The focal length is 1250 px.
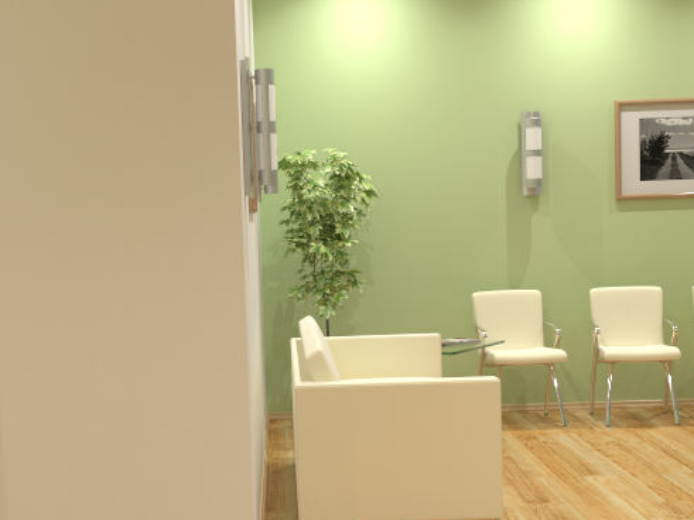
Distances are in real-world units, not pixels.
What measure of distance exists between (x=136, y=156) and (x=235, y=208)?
16.9 inches

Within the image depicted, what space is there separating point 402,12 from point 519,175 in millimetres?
1414

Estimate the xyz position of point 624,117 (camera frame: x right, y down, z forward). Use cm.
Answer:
(194, -99, 902)

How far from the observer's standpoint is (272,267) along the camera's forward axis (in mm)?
8929

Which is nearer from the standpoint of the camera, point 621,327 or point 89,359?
point 89,359

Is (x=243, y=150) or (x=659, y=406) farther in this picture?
(x=659, y=406)

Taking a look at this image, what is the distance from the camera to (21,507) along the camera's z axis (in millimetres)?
4813

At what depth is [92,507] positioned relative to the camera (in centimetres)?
483

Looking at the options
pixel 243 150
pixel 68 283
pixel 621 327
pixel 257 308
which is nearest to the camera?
pixel 68 283

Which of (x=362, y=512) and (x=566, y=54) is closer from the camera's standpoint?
(x=362, y=512)

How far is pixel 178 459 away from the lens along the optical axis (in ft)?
15.9

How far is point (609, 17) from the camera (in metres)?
8.99

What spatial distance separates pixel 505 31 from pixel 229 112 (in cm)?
455

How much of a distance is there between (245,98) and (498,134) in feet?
13.3

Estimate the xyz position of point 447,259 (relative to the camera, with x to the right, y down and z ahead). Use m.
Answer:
(0.71, 0.00, 9.00)

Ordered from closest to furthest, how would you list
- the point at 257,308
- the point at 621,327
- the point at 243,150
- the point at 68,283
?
the point at 68,283 < the point at 243,150 < the point at 257,308 < the point at 621,327

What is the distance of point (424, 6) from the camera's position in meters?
8.92

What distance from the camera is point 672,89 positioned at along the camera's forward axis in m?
9.04

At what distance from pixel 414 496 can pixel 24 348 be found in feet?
5.78

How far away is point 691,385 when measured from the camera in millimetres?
9116

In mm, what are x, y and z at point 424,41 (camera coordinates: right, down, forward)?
(538, -1525, 8933)

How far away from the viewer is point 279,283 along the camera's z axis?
29.3 ft

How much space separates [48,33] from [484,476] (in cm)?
255
